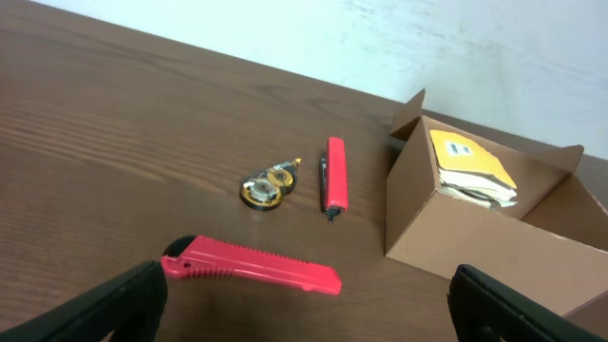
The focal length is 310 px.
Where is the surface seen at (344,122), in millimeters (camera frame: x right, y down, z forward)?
(61, -81, 504)

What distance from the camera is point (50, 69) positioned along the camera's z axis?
1.286 ft

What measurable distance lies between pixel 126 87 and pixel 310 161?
0.864 ft

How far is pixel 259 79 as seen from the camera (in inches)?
21.07

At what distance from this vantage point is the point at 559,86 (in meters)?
0.60

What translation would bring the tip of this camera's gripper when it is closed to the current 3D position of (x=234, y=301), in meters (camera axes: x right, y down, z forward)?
(-0.055, 0.067, 0.143)

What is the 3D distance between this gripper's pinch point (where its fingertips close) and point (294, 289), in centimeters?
17.8

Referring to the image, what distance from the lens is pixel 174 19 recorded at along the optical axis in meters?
0.54

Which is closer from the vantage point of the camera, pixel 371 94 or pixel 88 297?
pixel 88 297

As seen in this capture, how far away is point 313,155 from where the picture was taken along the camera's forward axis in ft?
1.34

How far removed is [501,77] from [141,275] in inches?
27.41

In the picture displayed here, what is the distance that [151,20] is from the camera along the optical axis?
0.54 meters

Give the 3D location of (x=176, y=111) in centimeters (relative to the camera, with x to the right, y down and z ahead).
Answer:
(-16.9, -7.8, 39.8)

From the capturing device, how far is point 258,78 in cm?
53.4

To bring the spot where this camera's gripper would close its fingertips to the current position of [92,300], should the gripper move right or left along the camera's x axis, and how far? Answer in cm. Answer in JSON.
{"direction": "left", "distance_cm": 4.6}

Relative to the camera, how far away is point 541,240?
24.4 cm

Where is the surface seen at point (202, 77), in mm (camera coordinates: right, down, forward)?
(-164, -149, 486)

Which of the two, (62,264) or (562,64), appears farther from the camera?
(562,64)

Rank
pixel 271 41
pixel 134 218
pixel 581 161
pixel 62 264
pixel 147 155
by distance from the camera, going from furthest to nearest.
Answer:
pixel 581 161, pixel 271 41, pixel 147 155, pixel 134 218, pixel 62 264

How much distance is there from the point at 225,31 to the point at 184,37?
7.7cm

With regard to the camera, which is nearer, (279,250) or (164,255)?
(164,255)

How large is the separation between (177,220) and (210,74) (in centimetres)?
30.1

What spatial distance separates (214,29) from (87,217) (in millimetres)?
412

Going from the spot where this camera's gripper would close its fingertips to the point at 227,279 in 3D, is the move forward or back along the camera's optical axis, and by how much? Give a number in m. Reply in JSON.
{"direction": "forward", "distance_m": 0.155}

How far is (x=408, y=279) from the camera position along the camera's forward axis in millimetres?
300

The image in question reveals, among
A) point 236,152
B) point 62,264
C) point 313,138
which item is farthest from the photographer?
point 313,138

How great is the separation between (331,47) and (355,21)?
6.1 centimetres
